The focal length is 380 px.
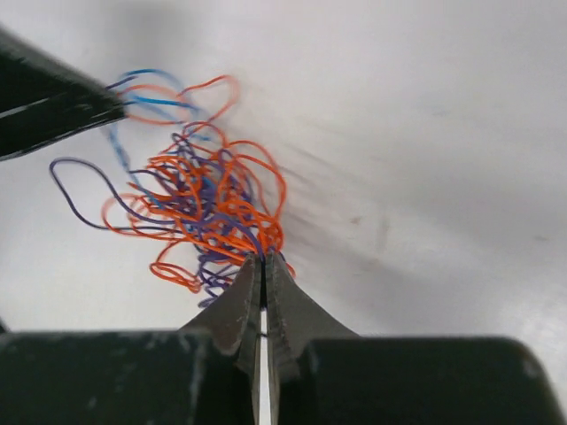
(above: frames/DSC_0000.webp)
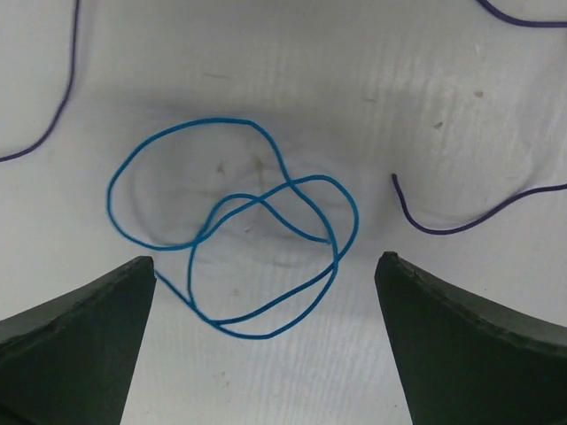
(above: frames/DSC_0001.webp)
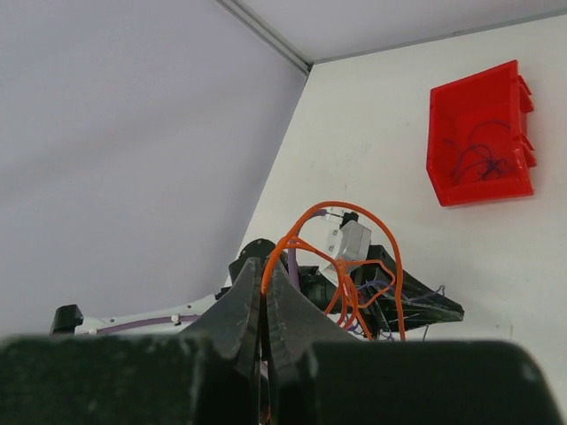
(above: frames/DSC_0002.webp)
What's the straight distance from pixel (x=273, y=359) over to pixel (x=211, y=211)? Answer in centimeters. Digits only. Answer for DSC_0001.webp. 8.5
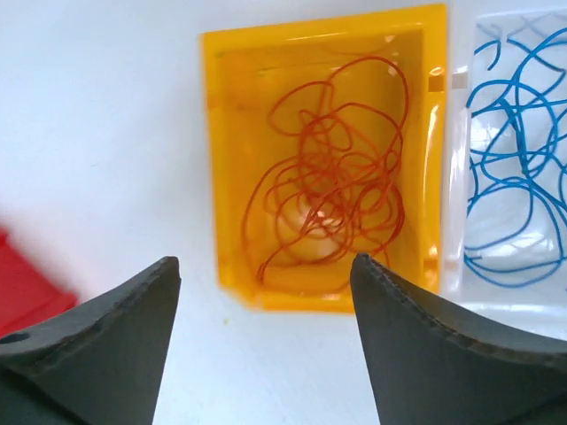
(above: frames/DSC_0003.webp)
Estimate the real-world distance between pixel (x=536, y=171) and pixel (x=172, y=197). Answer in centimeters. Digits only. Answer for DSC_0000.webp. 21.0
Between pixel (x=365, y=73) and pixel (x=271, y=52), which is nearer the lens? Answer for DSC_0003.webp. pixel (x=271, y=52)
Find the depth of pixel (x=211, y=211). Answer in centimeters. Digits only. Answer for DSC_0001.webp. 16.9
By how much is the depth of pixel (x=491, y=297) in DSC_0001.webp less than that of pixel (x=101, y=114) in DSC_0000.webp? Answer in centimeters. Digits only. 5.7
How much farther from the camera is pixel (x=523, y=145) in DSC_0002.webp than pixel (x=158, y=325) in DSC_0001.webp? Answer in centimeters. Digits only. 28.9
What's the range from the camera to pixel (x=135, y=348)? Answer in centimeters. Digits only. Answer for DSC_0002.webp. 3.2
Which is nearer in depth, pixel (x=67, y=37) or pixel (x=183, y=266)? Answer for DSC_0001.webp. pixel (x=67, y=37)
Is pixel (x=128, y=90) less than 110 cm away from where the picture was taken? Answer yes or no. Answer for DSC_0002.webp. yes
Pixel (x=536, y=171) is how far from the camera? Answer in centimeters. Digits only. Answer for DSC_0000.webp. 18.2
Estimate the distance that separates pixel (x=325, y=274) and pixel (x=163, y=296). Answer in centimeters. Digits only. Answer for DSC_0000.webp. 12.5
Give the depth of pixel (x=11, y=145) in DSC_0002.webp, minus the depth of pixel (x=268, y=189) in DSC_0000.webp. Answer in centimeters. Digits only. 41.5
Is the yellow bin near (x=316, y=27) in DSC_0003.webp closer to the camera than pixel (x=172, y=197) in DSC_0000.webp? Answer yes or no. yes
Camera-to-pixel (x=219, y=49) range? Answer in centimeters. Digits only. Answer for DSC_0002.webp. 87.7
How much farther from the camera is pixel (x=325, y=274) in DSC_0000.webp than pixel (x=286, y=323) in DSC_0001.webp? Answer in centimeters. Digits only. 3.4
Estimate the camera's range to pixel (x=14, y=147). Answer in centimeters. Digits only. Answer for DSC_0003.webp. 32.5
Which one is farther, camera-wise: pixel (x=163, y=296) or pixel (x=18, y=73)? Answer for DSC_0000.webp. pixel (x=163, y=296)
